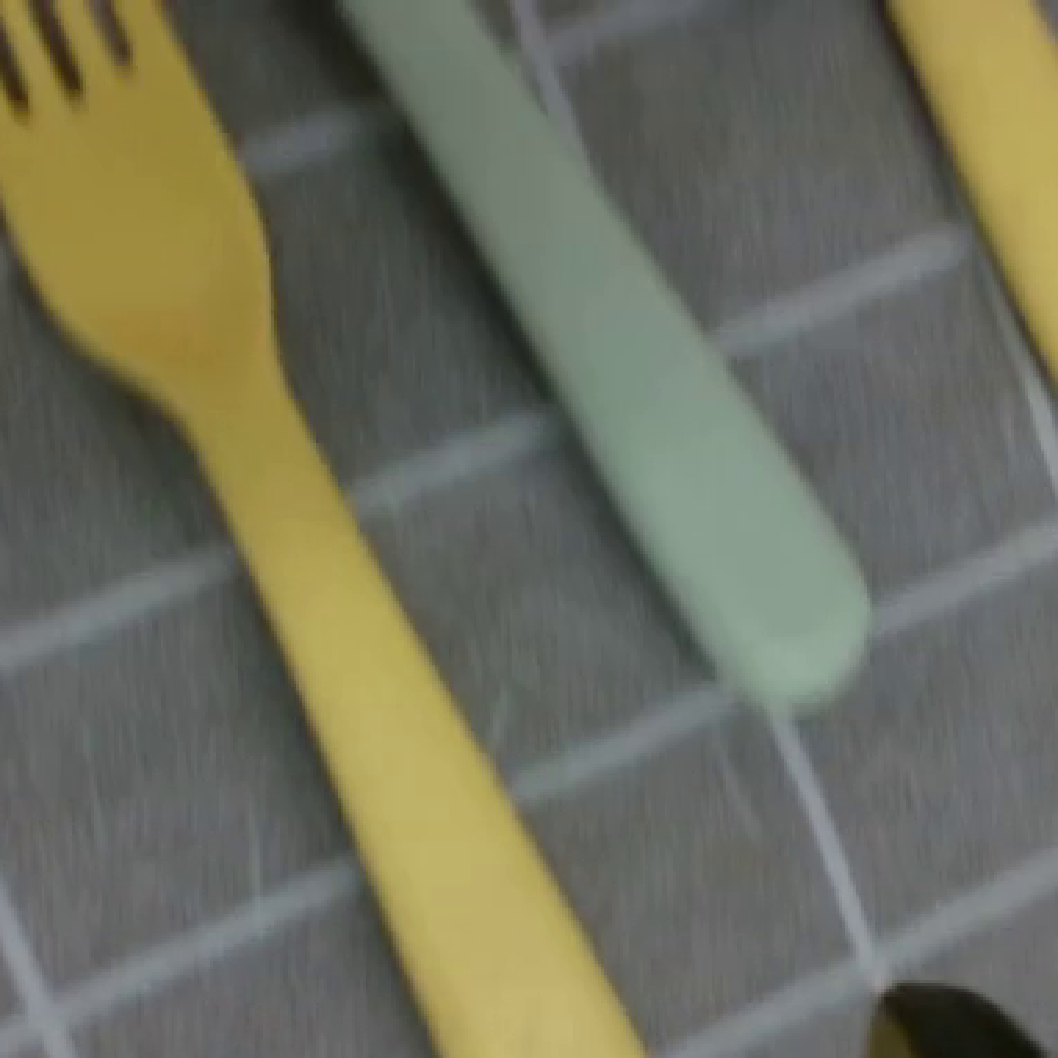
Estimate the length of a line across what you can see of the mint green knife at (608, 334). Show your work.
Physical size ≈ 1.9 cm
Endpoints: (545, 373), (675, 293)
Size in the image = sqrt((675 - 545)^2 + (373 - 293)^2) = 153 px
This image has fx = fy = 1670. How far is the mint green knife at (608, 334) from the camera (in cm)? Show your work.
Depth = focal length * physical size / size in the image = 1670 * 1.9 / 153 = 20.7 cm
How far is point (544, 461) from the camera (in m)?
0.21
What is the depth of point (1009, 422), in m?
0.23
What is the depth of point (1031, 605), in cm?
23.2
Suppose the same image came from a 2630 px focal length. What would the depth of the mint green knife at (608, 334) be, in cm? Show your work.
Depth = focal length * physical size / size in the image = 2630 * 1.9 / 153 = 32.7 cm
